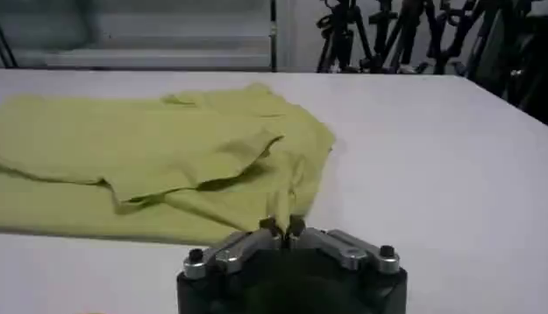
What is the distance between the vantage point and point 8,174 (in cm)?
29.8

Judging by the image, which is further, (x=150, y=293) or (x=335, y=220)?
(x=335, y=220)

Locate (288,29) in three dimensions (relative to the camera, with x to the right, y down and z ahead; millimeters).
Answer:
(71, -609, 1393)

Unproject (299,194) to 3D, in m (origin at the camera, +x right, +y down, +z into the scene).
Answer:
(0.023, 0.034, 0.260)

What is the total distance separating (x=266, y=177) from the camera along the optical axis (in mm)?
283

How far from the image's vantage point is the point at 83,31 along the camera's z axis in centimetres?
135.6

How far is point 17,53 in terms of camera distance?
3.473 feet

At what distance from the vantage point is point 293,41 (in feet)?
4.742

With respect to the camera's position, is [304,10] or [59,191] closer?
[59,191]

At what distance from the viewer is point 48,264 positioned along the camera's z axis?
0.658 feet

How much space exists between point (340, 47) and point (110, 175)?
3.000 ft

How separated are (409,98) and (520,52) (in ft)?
2.837

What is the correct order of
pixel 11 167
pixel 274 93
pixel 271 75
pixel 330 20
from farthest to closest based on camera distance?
pixel 330 20 > pixel 271 75 > pixel 274 93 > pixel 11 167

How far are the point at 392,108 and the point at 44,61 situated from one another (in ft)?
4.364

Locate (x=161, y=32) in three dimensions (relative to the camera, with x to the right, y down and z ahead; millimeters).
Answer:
(-539, -596, 1400)

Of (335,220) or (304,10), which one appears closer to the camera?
(335,220)

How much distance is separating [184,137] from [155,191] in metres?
0.113

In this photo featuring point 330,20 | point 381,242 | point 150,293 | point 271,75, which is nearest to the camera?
point 150,293

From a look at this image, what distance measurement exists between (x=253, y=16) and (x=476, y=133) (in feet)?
3.884

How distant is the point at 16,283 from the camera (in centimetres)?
18.8

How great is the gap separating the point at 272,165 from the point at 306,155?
0.043 metres

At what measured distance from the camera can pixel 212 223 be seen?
232mm

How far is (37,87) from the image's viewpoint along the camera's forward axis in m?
0.570
